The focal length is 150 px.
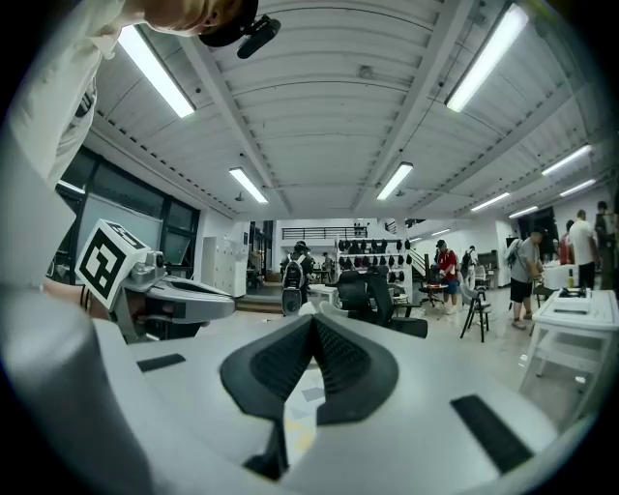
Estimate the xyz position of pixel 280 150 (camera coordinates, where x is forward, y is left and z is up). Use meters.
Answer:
(1.957, 0.538, 1.401)

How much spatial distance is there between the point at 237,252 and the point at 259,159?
9.591 ft

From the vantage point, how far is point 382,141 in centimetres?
173.7

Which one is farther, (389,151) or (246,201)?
(246,201)

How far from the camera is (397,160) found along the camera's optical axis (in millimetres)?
2087

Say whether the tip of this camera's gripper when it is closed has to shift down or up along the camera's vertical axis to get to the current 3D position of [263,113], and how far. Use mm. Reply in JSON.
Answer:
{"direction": "up", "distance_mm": 1555}

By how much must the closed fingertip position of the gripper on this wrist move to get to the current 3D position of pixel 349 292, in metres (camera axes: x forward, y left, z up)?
(2.185, -0.571, -0.771)

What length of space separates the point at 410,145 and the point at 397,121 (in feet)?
1.976

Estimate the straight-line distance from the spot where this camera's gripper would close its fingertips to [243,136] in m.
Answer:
2.074

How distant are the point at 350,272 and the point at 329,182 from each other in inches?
73.49

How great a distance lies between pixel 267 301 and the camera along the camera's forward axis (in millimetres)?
3706

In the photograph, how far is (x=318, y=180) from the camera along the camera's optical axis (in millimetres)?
2840

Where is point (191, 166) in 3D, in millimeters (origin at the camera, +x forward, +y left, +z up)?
(1972, 2252, 1374)

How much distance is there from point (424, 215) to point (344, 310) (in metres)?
4.266

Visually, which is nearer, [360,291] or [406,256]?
[360,291]

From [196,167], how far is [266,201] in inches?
59.91

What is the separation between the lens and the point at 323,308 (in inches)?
58.25

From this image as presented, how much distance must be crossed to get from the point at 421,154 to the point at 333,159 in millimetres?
1473

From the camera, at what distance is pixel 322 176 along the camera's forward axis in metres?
2.708

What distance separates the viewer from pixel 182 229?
9.080 ft

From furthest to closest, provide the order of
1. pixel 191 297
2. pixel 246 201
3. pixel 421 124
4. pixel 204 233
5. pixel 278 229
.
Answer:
1. pixel 278 229
2. pixel 246 201
3. pixel 204 233
4. pixel 421 124
5. pixel 191 297

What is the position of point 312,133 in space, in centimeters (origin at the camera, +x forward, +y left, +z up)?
(167.8, 3.5, 145.5)

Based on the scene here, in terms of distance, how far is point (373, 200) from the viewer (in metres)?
3.703

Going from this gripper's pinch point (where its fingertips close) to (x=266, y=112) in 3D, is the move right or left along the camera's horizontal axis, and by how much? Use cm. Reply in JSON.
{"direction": "left", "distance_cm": 55.9}

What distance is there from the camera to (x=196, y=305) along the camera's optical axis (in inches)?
4.80

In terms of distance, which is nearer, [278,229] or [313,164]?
[313,164]

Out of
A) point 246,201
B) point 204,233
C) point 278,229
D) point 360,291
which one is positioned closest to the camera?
point 360,291
